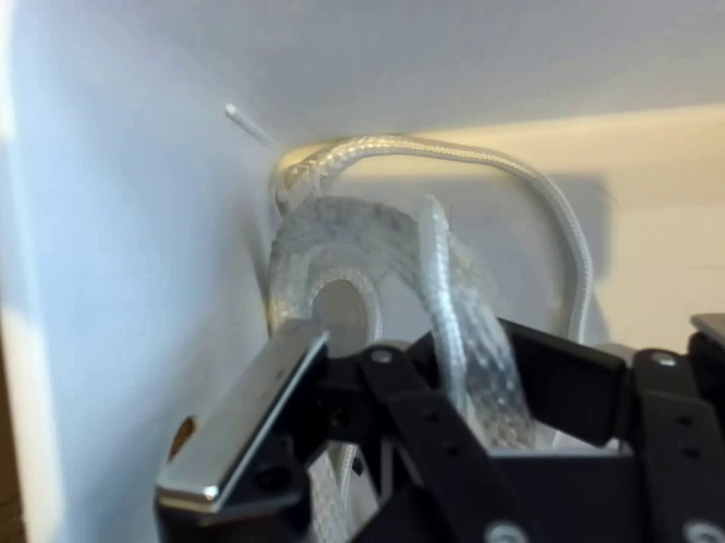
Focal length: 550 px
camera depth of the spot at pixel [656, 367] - 0.115 m
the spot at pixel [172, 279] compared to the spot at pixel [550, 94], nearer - The spot at pixel [172, 279]
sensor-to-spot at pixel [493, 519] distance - 0.072 m
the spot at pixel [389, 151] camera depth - 0.231 m
